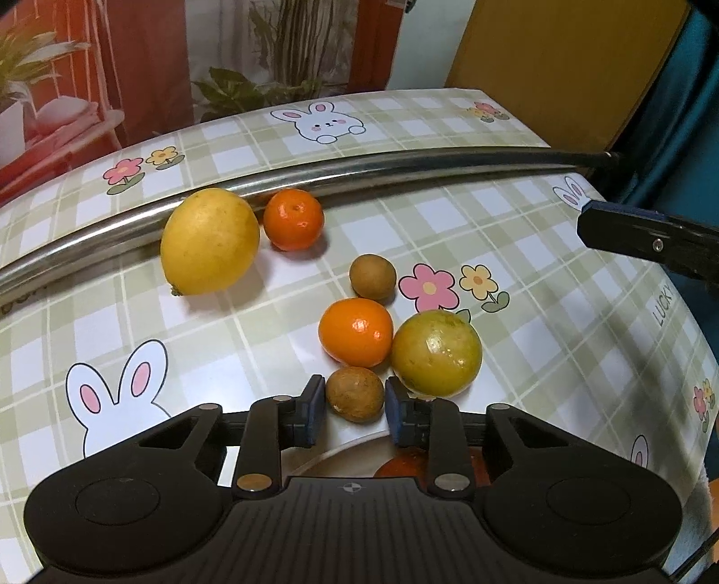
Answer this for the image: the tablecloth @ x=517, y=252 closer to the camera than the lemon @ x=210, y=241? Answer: No.
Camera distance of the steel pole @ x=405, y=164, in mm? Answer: 227 millimetres.
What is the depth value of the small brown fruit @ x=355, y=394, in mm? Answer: 141 millimetres.
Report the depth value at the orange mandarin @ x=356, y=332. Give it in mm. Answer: 152 millimetres.
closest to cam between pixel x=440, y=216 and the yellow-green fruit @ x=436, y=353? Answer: The yellow-green fruit @ x=436, y=353.
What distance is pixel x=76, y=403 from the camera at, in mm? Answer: 130 millimetres.
